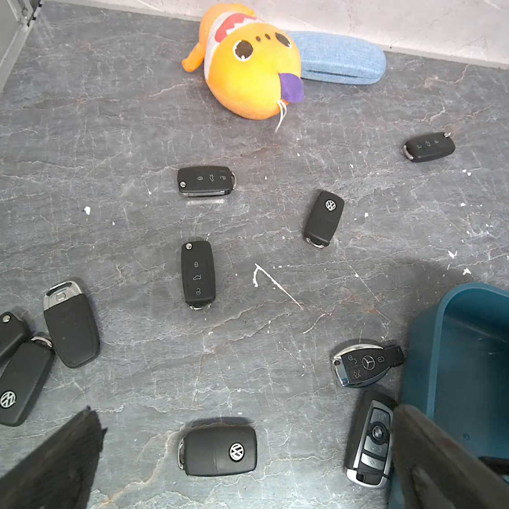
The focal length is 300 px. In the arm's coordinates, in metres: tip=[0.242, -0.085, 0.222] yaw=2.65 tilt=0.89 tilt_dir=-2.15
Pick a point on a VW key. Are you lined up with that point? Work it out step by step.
VW key: pixel (218, 450)
Spot straight below the gripper: (222, 411)
Offset right in the image: about -0.004 m
Offset up in the image: about -0.028 m
Image right, in the arm's axes = (cos(yaw), sin(yaw)) = (cos(2.65), sin(2.65)) = (-0.882, 0.472)
Image up, in the arm's axes = (-sin(yaw), cos(yaw)) = (-0.472, -0.882)
Move = offset right * image right + offset up * image up = -0.004 * (-0.882, 0.472) + (-0.028) * (-0.472, -0.882) = (0.017, 0.023) m
Target = tip + move = (0.242, -0.085) + (0.017, 0.023) = (0.259, -0.062) m
Length of the move = sqrt(0.017^2 + 0.023^2) = 0.029 m
Lined up (within 0.02 m)? 0.029 >= 0.02, so no
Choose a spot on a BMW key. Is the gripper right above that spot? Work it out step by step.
BMW key: pixel (371, 439)
Spot straight below the gripper: (222, 411)
Offset right in the image: about 0.135 m
Offset up in the image: about -0.022 m
Image right, in the arm's axes = (cos(yaw), sin(yaw)) = (cos(2.65), sin(2.65)) = (-0.882, 0.472)
Image up, in the arm's axes = (-sin(yaw), cos(yaw)) = (-0.472, -0.882)
Move = offset right * image right + offset up * image up = 0.135 * (-0.882, 0.472) + (-0.022) * (-0.472, -0.882) = (-0.109, 0.083) m
Target = tip + move = (0.242, -0.085) + (-0.109, 0.083) = (0.133, -0.002) m
Length of the move = sqrt((-0.109)^2 + 0.083^2) = 0.137 m
Lined up (within 0.02 m)? 0.137 >= 0.02, so no
